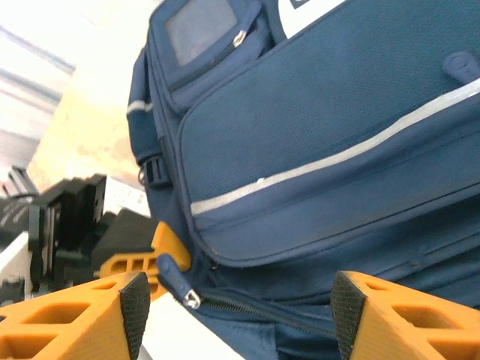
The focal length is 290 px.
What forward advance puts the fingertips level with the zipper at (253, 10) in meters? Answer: around 0.241 m
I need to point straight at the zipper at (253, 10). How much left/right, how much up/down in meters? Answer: right by 0.010 m, up by 0.095 m
